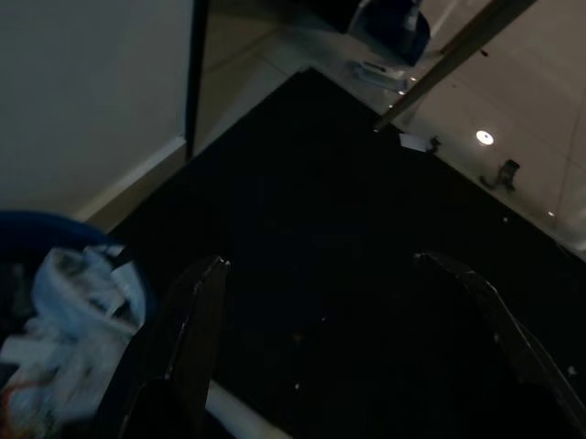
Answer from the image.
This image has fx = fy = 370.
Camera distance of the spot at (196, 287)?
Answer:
8.4 cm.
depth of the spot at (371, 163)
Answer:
98.7 cm.
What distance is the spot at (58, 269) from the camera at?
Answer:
41.6 cm.
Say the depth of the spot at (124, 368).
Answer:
7.0 cm.
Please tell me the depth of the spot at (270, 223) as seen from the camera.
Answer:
82.7 cm.
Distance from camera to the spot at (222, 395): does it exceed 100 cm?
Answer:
No.
